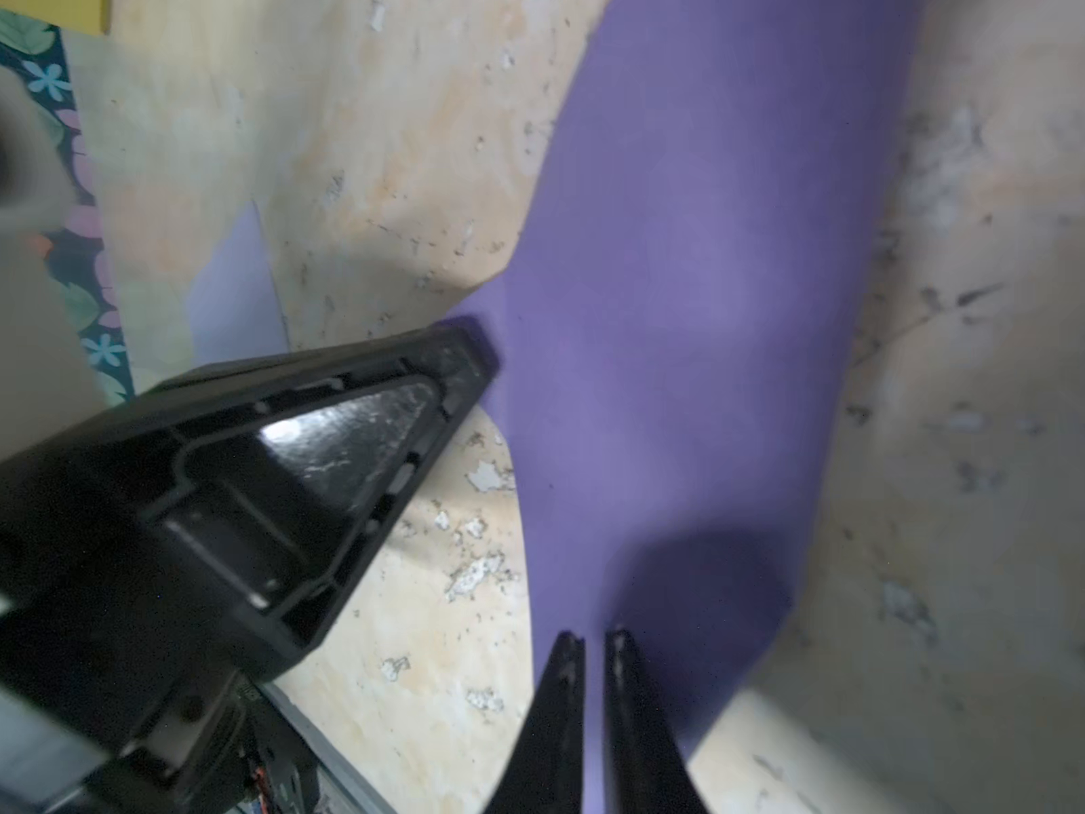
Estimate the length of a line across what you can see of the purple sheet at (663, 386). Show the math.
Actual size ≈ 7.8 cm
Edges: (497, 351), (831, 423)
Size in pixels = sqrt((831 - 497)^2 + (423 - 351)^2) = 342 px
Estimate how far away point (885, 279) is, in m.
0.070
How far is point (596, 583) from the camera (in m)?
0.111
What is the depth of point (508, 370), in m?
0.120
